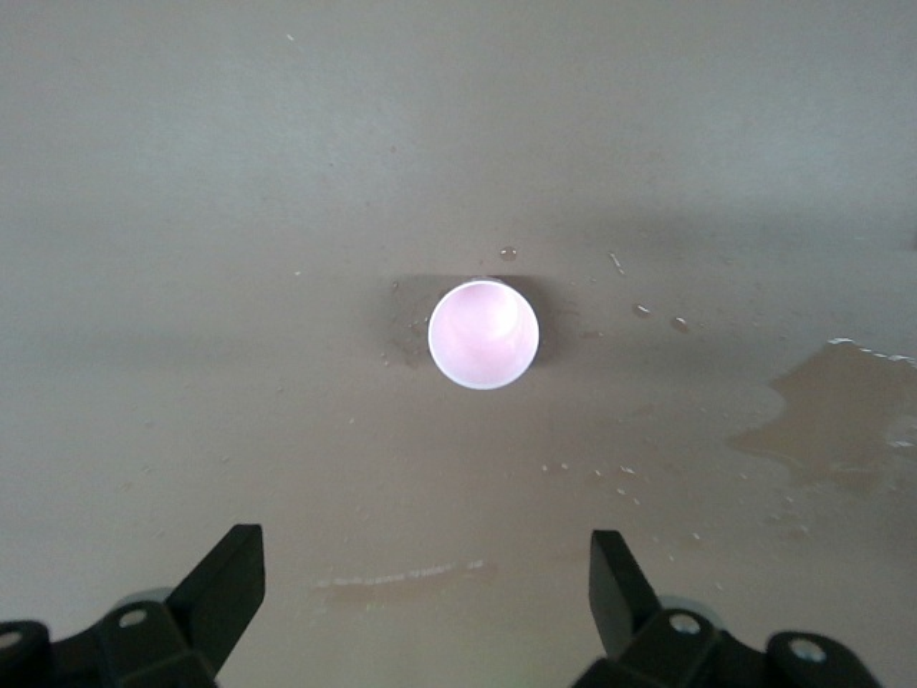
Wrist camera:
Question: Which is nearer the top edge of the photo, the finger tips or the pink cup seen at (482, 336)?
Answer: The pink cup seen at (482, 336) is nearer the top of the photo than the finger tips.

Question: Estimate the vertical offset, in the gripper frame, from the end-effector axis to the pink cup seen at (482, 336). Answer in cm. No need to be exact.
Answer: The up/down move of the end effector in its own frame that lines it up with the pink cup seen at (482, 336) is 5 centimeters up.

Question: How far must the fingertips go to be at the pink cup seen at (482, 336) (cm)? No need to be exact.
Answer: The gap from the gripper tips to the pink cup seen at (482, 336) is around 29 centimeters.

